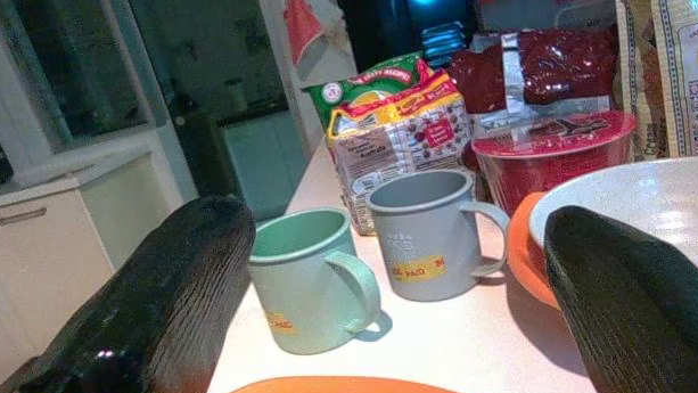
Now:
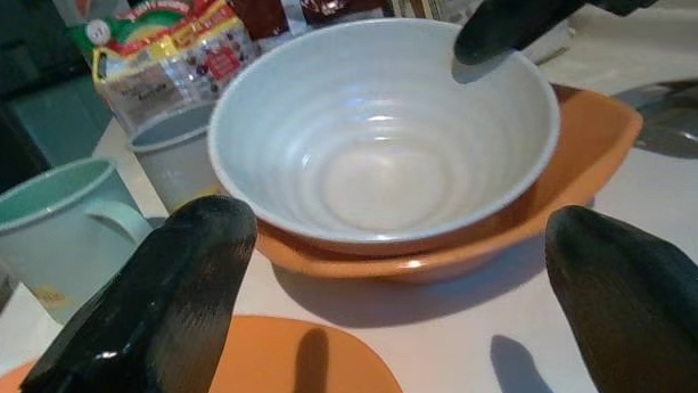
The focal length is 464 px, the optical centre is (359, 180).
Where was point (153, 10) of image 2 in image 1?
[379, 77]
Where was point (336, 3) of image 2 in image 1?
[559, 87]
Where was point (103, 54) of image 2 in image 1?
[338, 114]
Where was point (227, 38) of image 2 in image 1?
[446, 110]
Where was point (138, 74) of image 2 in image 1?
[364, 135]
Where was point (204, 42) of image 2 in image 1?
[426, 113]
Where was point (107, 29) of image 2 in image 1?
[339, 90]
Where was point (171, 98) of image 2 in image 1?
[387, 159]
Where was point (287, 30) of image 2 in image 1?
[504, 108]
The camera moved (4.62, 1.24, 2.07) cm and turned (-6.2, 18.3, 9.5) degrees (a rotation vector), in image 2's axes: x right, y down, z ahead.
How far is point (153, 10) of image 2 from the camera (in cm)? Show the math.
In image 1: (379, 77)
Lens distortion: small
With the camera's turn undone = (379, 77) rotated by (6.2, -18.3, -9.5) degrees = (203, 27)
Disparity in x = 203 - 153 = 50 px
Pixels from centre = 203 - 359 = -156 px
Depth = (focal length * move right - pixels from centre * move ahead) / disparity = (464 * 4.62 - (-156) * 2.07) / 50 = (2143.68 - (-322.92)) / 50 = 2466.6 / 50 = 49.3 cm
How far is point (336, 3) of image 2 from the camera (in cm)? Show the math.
In image 1: (559, 87)
Lens distortion: small
With the camera's turn undone = (559, 87) rotated by (6.2, -18.3, -9.5) degrees = (383, 24)
Disparity in x = 383 - 336 = 47 px
Pixels from centre = 383 - 359 = 24 px
Depth = (focal length * move right - pixels from centre * move ahead) / disparity = (464 * 4.62 - 24 * 2.07) / 47 = (2143.68 - 49.68) / 47 = 2094 / 47 = 44.6 cm
